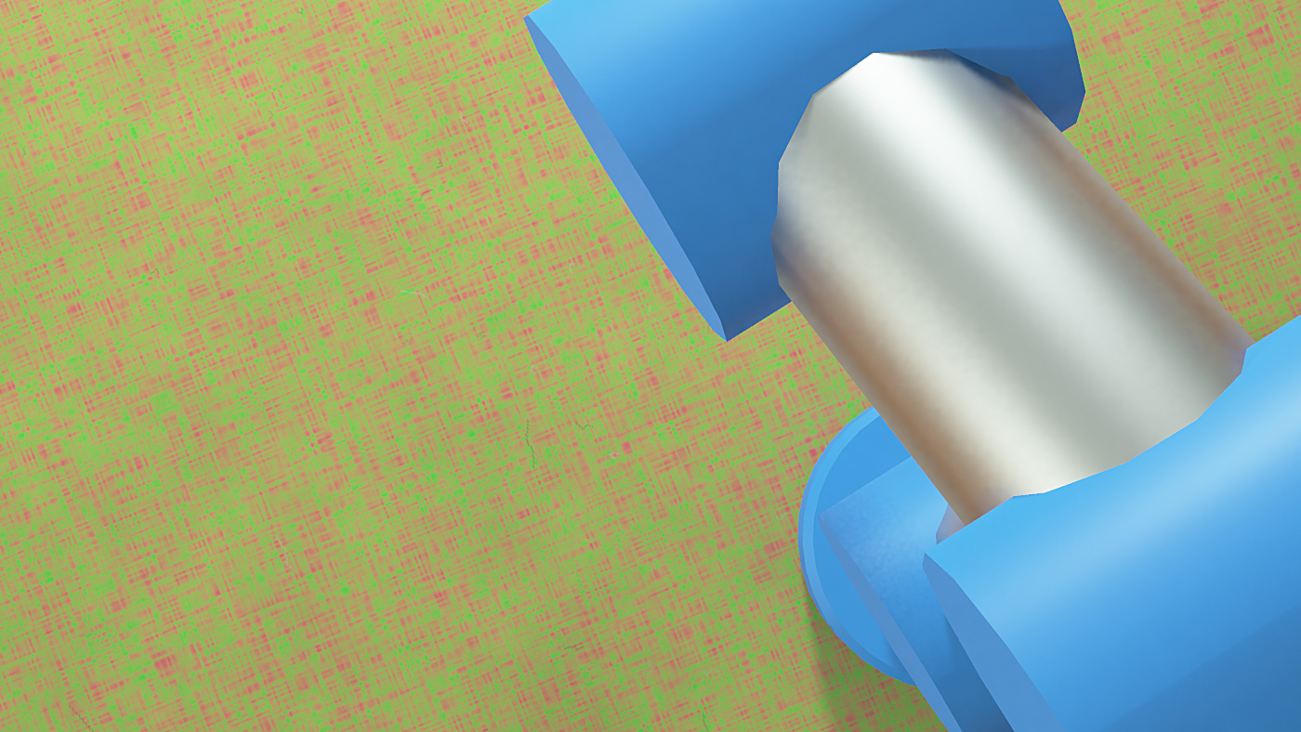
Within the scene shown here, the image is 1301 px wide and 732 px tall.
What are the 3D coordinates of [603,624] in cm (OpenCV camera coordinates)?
(-2.1, 11.4, 83.2)

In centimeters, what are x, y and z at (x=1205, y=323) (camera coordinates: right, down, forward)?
(11.9, -0.9, 40.5)

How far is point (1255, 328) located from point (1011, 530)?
1.620ft

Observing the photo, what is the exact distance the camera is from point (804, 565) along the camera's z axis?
2.654 feet

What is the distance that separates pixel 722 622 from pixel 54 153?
0.364m

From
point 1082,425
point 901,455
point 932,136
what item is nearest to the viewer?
point 1082,425

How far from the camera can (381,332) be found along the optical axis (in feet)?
2.750

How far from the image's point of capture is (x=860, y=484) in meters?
0.800

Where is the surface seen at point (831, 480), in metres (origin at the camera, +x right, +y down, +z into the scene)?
(0.077, 0.049, 0.800)

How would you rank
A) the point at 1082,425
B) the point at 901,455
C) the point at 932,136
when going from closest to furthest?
the point at 1082,425 → the point at 932,136 → the point at 901,455

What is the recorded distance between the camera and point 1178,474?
1.235 ft

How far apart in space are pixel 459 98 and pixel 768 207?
418 millimetres

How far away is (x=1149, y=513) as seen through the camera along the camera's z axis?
37.2 cm

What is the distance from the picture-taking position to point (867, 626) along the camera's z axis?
2.615 ft

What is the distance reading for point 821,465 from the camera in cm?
80.4

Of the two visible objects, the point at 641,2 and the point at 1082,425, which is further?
the point at 641,2

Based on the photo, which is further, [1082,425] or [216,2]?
[216,2]

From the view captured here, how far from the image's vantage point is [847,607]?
0.797m

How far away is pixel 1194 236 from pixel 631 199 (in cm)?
41.4

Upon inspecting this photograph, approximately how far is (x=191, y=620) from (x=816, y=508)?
27.9 cm

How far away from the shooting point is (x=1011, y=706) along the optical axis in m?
0.423

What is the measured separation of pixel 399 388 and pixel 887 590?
0.301 meters

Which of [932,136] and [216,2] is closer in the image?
[932,136]
